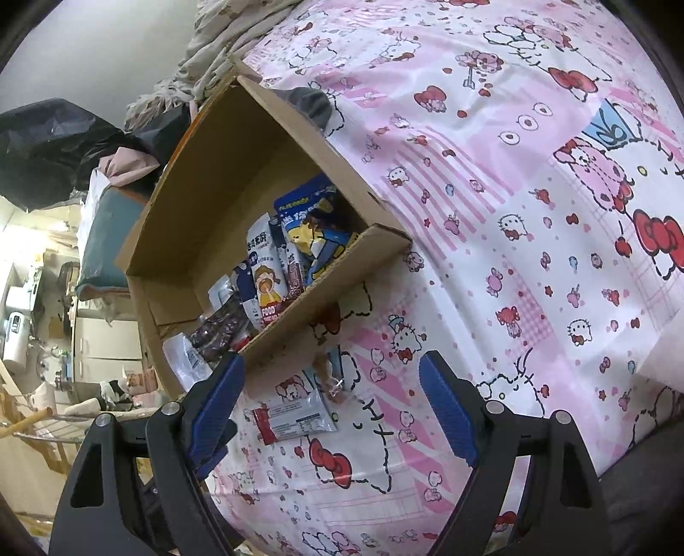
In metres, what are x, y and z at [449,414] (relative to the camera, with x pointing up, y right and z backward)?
(-0.045, 0.041, -0.077)

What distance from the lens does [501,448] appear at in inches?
2.02

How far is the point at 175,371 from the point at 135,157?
95.6 cm

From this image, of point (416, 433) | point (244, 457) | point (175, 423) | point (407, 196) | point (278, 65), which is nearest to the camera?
point (175, 423)

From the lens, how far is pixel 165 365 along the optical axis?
25.2 cm

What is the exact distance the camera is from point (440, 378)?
0.088m

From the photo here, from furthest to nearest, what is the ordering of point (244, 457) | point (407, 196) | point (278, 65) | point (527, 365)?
point (278, 65)
point (244, 457)
point (407, 196)
point (527, 365)

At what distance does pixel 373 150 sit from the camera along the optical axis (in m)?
0.220

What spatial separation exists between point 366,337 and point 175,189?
0.234m

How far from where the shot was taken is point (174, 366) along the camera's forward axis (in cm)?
25.9

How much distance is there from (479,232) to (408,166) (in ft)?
0.272

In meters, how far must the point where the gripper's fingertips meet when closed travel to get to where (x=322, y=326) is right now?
0.111

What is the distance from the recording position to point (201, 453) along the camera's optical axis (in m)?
0.062

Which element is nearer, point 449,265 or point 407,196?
point 449,265

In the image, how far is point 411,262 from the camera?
19.4 centimetres

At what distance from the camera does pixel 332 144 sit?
0.843 ft

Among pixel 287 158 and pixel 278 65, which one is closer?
pixel 287 158

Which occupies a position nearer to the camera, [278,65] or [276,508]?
[276,508]

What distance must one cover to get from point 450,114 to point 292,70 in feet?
1.047

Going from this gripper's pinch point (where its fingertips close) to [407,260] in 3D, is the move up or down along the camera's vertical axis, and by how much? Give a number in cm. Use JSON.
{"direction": "up", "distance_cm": 5.5}

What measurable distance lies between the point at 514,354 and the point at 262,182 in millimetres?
285

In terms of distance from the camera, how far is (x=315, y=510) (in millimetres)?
197

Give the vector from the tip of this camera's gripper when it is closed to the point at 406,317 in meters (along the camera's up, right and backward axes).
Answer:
(0.012, 0.055, -0.060)

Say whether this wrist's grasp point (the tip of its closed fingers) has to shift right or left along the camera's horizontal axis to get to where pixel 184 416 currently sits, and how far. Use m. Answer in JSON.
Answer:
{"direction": "left", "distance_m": 0.049}

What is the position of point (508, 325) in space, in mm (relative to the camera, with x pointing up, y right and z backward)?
(-26, 113, -139)

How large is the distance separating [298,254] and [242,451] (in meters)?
0.269

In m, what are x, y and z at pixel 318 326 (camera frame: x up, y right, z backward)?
(-0.039, -0.012, -0.243)
